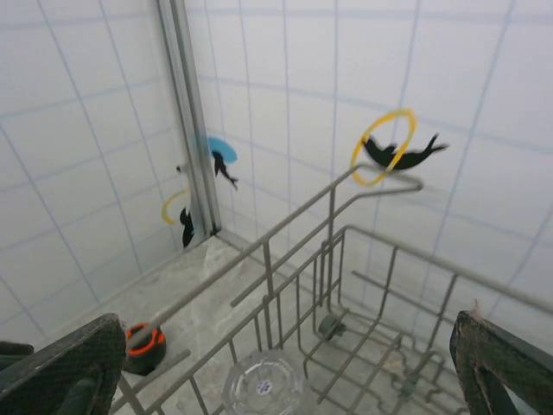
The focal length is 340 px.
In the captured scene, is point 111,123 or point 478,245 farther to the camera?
point 111,123

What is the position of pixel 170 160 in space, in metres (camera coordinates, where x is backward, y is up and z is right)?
(-0.582, 0.082, -0.188)

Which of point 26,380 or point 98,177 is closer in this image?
point 26,380

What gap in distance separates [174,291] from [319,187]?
27.8cm

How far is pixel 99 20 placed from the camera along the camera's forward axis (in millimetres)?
427

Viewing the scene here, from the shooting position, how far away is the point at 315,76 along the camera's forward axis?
1.278 feet

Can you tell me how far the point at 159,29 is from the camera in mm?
481

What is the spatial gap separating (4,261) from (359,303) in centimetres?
49.4

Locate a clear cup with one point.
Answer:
[263, 385]

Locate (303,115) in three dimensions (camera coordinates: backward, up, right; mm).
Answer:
(-427, 117, 30)

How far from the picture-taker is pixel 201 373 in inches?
16.40

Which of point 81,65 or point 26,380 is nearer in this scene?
point 26,380

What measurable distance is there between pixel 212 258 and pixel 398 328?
317 mm

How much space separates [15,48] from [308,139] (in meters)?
0.351

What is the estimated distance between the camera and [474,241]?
0.354m

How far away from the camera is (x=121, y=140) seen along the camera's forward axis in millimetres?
504

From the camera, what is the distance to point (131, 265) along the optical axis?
596 millimetres

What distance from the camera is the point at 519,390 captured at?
67 mm
